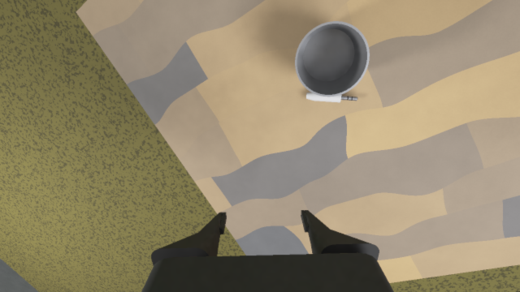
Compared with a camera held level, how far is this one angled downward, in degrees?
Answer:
62 degrees.
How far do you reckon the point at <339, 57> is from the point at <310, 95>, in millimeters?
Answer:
38mm.
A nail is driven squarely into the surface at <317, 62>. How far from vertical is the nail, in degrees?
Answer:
0 degrees.
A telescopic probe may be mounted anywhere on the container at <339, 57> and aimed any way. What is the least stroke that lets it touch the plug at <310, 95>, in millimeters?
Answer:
8mm.
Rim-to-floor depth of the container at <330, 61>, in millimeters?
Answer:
46mm.
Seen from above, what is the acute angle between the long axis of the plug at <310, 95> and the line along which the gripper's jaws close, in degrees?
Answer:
3 degrees.
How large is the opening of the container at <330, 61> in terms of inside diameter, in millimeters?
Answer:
44mm.
